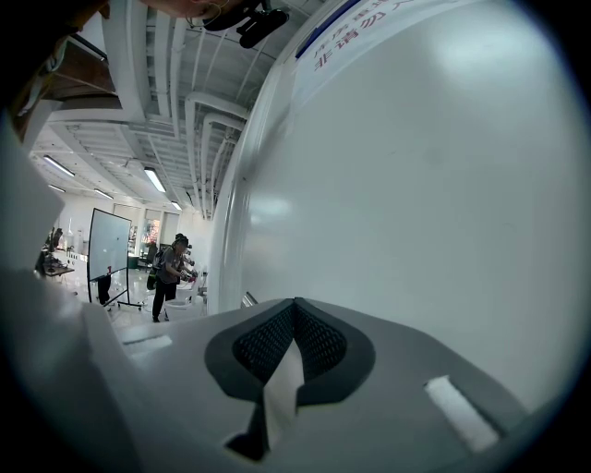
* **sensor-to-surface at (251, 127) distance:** 368 mm
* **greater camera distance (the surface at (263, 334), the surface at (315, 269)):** The surface at (315, 269)
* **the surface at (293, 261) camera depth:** 124 mm
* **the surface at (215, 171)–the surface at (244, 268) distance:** 1943 mm
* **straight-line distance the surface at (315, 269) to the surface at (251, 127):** 478 mm
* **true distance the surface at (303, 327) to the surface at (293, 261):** 55 mm
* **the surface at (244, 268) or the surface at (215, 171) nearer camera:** The surface at (244, 268)
